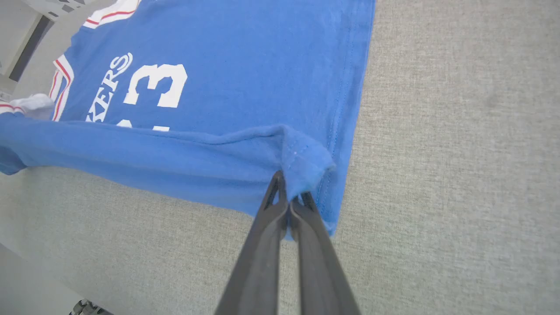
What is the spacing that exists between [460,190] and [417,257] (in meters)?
0.049

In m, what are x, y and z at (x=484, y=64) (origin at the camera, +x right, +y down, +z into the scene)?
(0.146, -0.066, 0.148)

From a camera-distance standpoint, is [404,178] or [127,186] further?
[127,186]

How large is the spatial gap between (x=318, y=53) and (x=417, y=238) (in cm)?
16.0

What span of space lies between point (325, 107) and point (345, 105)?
0.050 feet

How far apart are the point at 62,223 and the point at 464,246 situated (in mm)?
391

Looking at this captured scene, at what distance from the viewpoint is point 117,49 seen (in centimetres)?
28.9

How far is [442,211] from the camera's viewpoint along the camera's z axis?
133 mm

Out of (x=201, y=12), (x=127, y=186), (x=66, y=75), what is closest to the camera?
(x=127, y=186)

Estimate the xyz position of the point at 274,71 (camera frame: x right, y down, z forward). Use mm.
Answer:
(-5, -77, 195)

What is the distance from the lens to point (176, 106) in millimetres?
220

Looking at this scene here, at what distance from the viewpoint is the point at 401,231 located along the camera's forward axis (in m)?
0.138

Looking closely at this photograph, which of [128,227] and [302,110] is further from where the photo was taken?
[128,227]

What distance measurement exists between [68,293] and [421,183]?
36.3cm

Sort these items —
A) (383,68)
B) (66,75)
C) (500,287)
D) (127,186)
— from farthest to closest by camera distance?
(66,75)
(127,186)
(383,68)
(500,287)

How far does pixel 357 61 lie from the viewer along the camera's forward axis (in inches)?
6.84

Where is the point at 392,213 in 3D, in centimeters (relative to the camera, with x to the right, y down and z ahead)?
(7.4, 3.8, 14.1)

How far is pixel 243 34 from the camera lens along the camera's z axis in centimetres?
22.3

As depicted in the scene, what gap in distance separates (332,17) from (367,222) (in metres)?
0.180

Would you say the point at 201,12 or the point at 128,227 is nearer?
the point at 128,227

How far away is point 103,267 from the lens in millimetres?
214

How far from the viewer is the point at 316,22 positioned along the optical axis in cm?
20.0

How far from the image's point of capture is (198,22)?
0.253m
